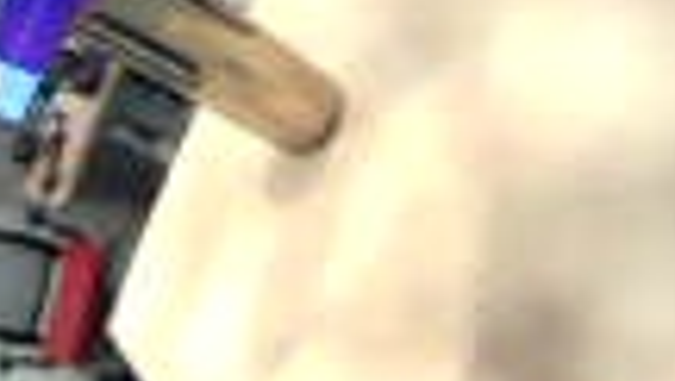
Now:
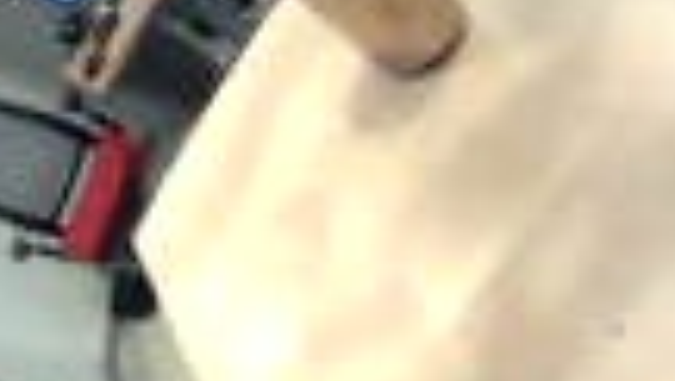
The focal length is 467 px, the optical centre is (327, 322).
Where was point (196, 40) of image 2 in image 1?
[141, 144]
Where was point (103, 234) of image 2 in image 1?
[80, 335]
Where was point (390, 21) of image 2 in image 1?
[282, 115]
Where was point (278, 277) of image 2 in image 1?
[234, 336]
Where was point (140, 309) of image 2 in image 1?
out of view
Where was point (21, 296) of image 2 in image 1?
out of view
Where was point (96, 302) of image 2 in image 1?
out of view
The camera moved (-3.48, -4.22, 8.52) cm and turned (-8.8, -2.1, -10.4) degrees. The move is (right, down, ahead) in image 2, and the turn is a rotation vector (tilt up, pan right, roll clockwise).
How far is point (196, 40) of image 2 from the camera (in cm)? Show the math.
Same point in image 1: (141, 144)
Lens distortion: too large to triangulate
Depth by eye ≈ 216.1 cm
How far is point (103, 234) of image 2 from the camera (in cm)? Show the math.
Same point in image 1: (80, 335)
Lens distortion: too large to triangulate
Depth by eye ≈ 155.2 cm
